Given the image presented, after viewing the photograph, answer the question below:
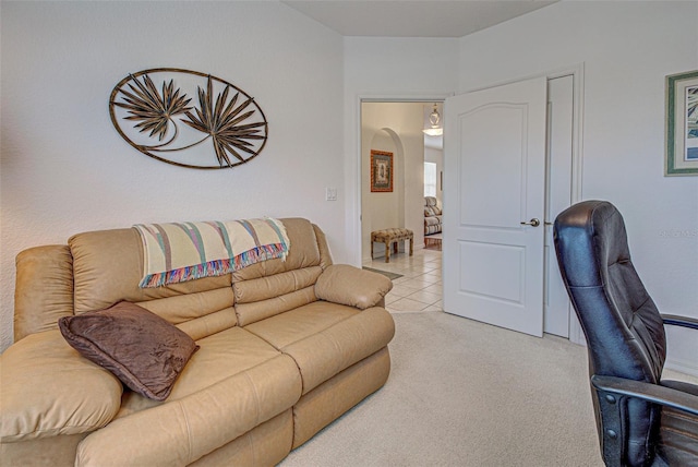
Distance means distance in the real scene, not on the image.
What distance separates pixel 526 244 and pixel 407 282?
1991 millimetres

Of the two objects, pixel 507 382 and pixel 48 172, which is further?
pixel 507 382

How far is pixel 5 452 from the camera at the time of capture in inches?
35.8

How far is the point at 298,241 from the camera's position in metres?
2.32

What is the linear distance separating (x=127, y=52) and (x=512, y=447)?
9.59ft

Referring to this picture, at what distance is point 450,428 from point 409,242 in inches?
192

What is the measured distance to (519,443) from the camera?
5.19ft

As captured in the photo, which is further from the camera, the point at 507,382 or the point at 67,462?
the point at 507,382

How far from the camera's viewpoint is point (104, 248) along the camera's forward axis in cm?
159

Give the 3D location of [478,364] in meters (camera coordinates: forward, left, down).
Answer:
(2.31, -0.90, 0.91)

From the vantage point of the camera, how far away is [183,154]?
215 centimetres

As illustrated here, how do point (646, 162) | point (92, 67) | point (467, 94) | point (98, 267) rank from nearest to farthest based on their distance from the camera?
point (98, 267) → point (92, 67) → point (646, 162) → point (467, 94)

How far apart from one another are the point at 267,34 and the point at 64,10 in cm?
123

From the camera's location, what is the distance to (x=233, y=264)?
77.4 inches

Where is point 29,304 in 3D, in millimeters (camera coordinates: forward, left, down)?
(1412, 1356, 304)

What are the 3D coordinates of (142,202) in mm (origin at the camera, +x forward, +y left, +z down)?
(2008, 1249, -188)

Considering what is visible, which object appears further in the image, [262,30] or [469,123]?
[469,123]

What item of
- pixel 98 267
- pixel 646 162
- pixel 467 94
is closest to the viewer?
pixel 98 267

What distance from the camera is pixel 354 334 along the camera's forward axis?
1.74 m

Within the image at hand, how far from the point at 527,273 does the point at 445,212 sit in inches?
35.9

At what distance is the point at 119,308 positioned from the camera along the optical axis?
4.67ft

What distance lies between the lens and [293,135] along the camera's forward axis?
2771mm

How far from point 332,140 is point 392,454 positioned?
2467mm
